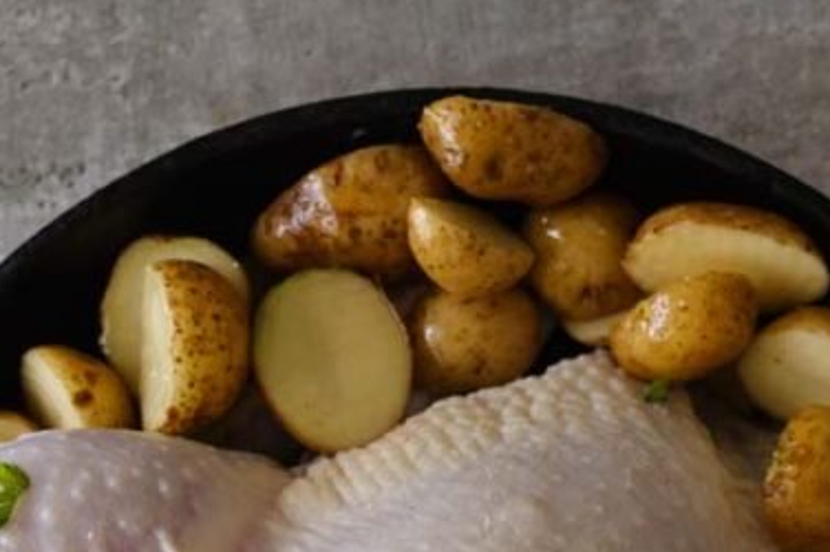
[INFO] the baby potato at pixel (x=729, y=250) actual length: 1.5 inches.
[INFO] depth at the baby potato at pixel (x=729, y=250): 28.4 inches.
